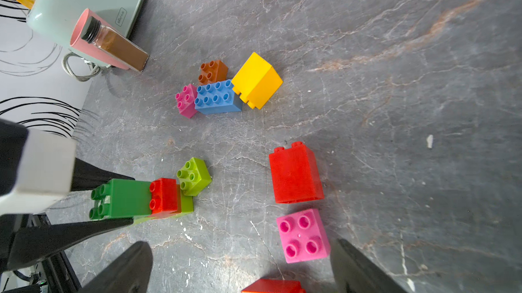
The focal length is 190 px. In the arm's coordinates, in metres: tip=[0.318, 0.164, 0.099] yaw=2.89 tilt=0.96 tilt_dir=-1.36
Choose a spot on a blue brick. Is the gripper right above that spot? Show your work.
Blue brick: pixel (218, 96)
Going straight down, the gripper lands at: (291, 237)
Error right in the image ≈ -0.074 m
Error up in the image ≈ 0.140 m
Image right, in the arm's axes = (cos(yaw), sin(yaw)) = (cos(2.89), sin(2.89)) = (-0.969, 0.249)
Image up, in the arm's axes = (-sin(yaw), cos(yaw)) = (-0.249, -0.969)
Move = error right × image right + error up × image up = -0.074 × (-0.969, 0.249) + 0.140 × (-0.249, -0.969) = (0.037, -0.154) m
New position = tip + move = (0.318, 0.164) + (0.037, -0.154) = (0.355, 0.010) m
Distance to move = √(0.037² + (-0.154)²) = 0.158 m
Lined up (within 0.02 m)? 0.158 ≥ 0.02, so no
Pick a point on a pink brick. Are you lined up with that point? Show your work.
Pink brick: pixel (301, 235)
Going straight down, the gripper lands at: (291, 237)
Error right in the image ≈ 0.008 m
Error up in the image ≈ 0.002 m
Image right, in the arm's axes = (cos(yaw), sin(yaw)) = (cos(2.89), sin(2.89)) = (-0.969, 0.249)
Image up, in the arm's axes = (-sin(yaw), cos(yaw)) = (-0.249, -0.969)
Move = error right × image right + error up × image up = 0.008 × (-0.969, 0.249) + 0.002 × (-0.249, -0.969) = (-0.008, 0.000) m
New position = tip + move = (0.318, 0.164) + (-0.008, 0.000) = (0.310, 0.164) m
Distance to move = √((-0.008)² + 0.000²) = 0.008 m
Lined up (within 0.02 m)? 0.008 < 0.02, so yes
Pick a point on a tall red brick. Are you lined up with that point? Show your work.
Tall red brick: pixel (295, 174)
Going straight down, the gripper lands at: (291, 237)
Error right in the image ≈ 0.012 m
Error up in the image ≈ 0.043 m
Image right, in the arm's axes = (cos(yaw), sin(yaw)) = (cos(2.89), sin(2.89)) = (-0.969, 0.249)
Image up, in the arm's axes = (-sin(yaw), cos(yaw)) = (-0.249, -0.969)
Move = error right × image right + error up × image up = 0.012 × (-0.969, 0.249) + 0.043 × (-0.249, -0.969) = (-0.022, -0.039) m
New position = tip + move = (0.318, 0.164) + (-0.022, -0.039) = (0.296, 0.125) m
Distance to move = √((-0.022)² + (-0.039)²) = 0.045 m
Lined up (within 0.02 m)? 0.045 ≥ 0.02, so no
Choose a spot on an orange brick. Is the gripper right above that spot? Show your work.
Orange brick: pixel (213, 72)
Going straight down, the gripper lands at: (291, 237)
Error right in the image ≈ -0.088 m
Error up in the image ≈ 0.181 m
Image right, in the arm's axes = (cos(yaw), sin(yaw)) = (cos(2.89), sin(2.89)) = (-0.969, 0.249)
Image up, in the arm's axes = (-sin(yaw), cos(yaw)) = (-0.249, -0.969)
Move = error right × image right + error up × image up = -0.088 × (-0.969, 0.249) + 0.181 × (-0.249, -0.969) = (0.040, -0.197) m
New position = tip + move = (0.318, 0.164) + (0.040, -0.197) = (0.358, -0.033) m
Distance to move = √(0.040² + (-0.197)²) = 0.201 m
Lined up (within 0.02 m)? 0.201 ≥ 0.02, so no
